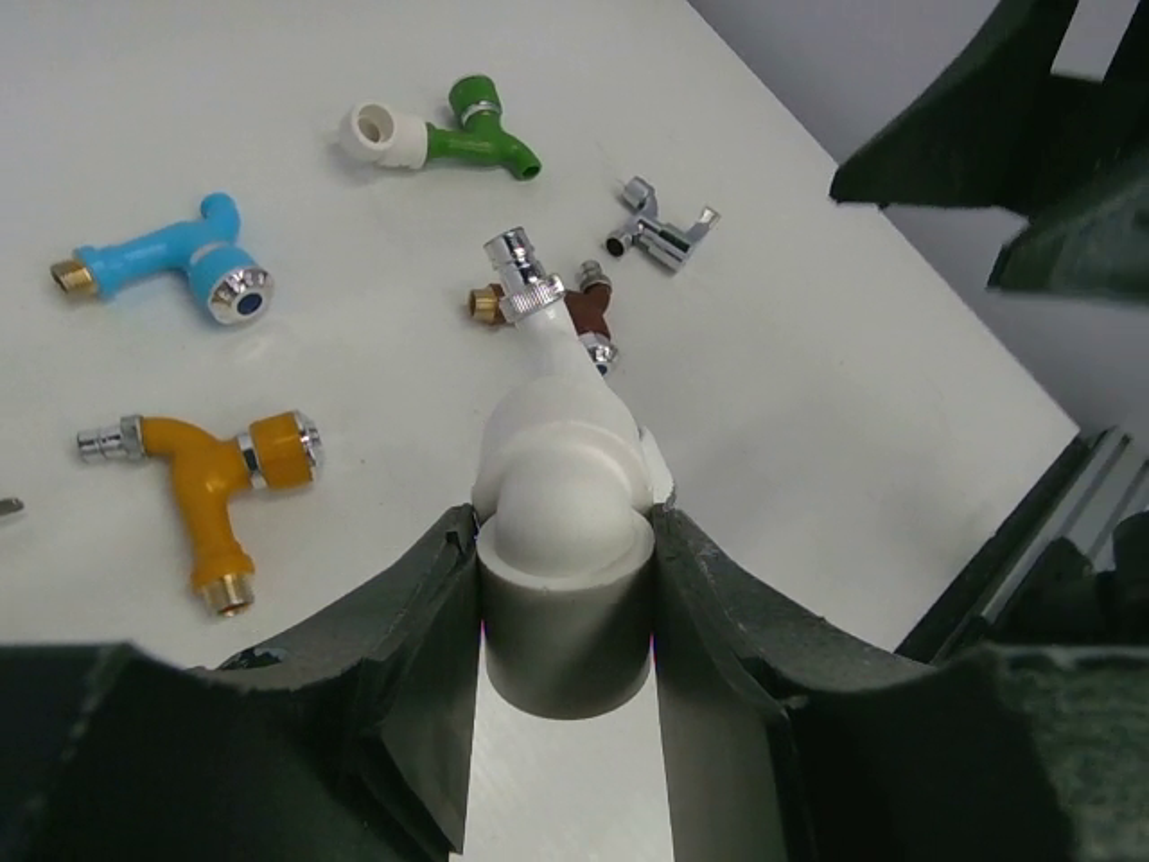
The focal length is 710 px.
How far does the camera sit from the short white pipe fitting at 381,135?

47.3 centimetres

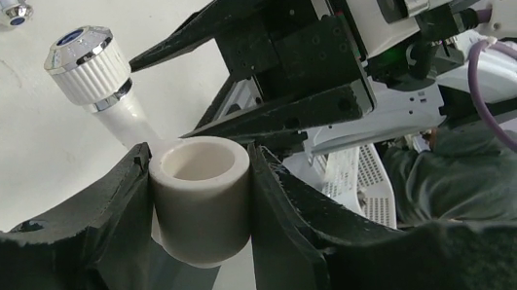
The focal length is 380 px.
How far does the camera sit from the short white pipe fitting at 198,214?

11.4 centimetres

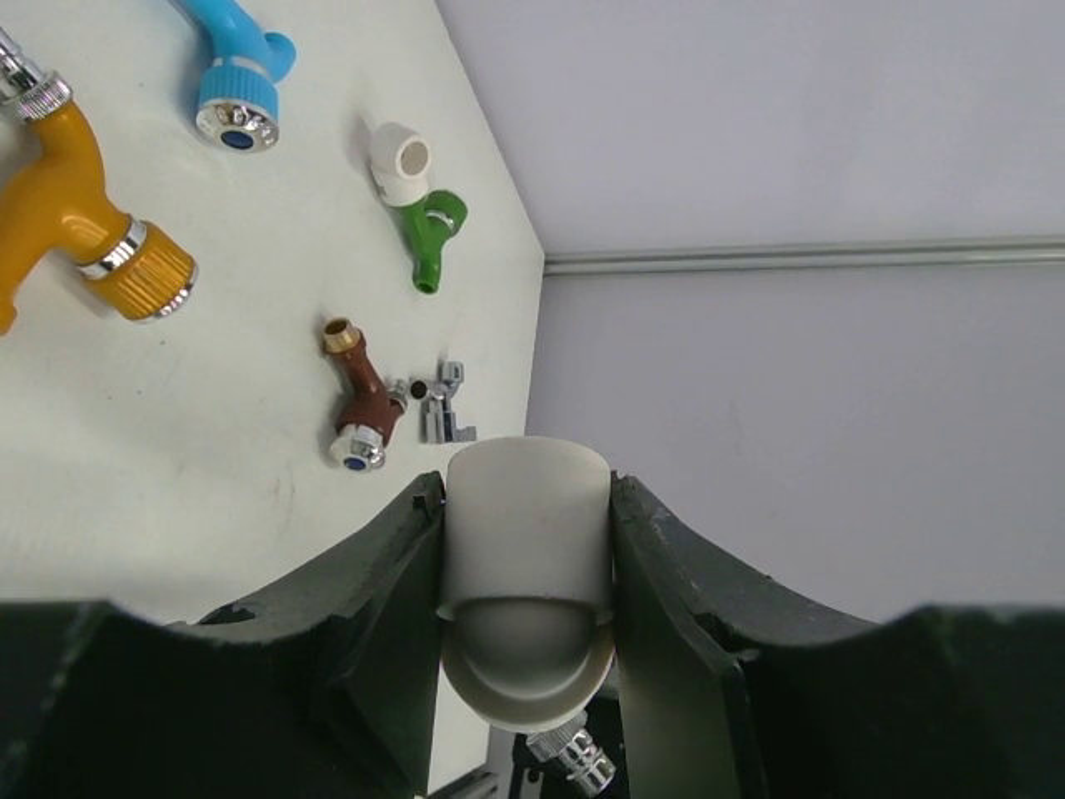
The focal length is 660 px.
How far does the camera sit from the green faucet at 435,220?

56.2 centimetres

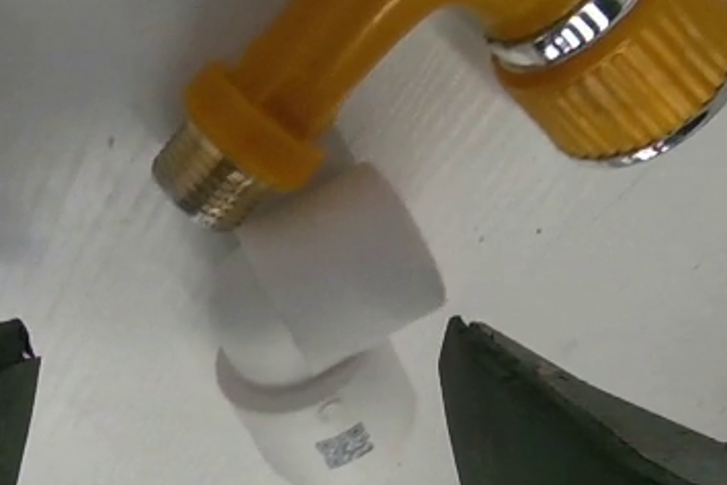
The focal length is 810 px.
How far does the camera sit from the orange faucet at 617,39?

13.0 centimetres

